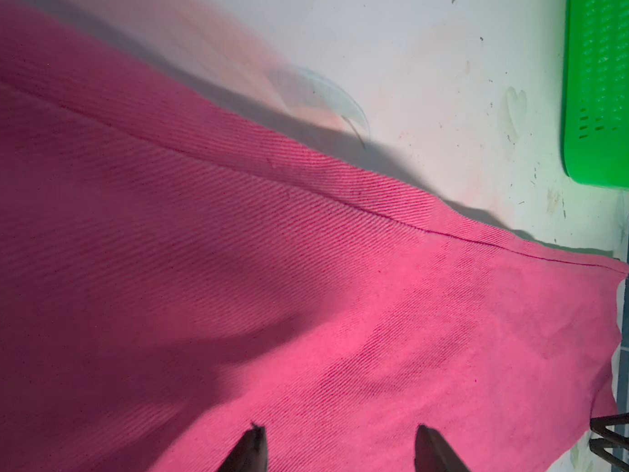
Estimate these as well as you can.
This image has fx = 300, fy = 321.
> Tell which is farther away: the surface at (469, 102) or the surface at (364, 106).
the surface at (469, 102)
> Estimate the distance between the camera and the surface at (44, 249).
8.1 cm
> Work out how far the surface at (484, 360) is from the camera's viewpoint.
19.8 cm
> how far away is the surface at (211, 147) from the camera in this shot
10.1 cm
